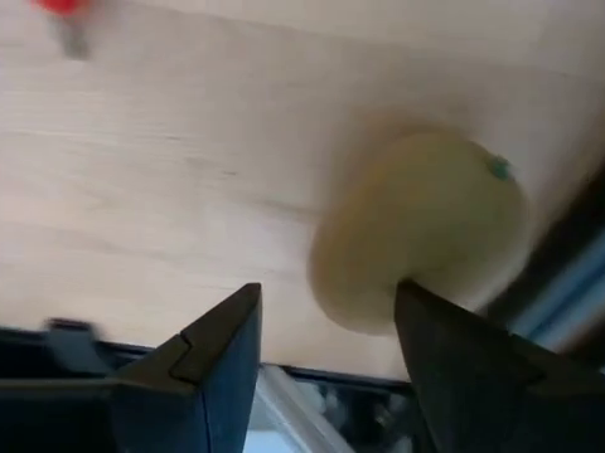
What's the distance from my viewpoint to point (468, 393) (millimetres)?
72

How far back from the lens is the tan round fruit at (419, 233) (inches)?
4.1

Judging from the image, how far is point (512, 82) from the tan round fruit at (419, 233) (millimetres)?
49

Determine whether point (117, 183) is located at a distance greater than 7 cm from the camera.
yes

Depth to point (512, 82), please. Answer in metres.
0.110

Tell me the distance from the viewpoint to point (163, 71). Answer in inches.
4.5

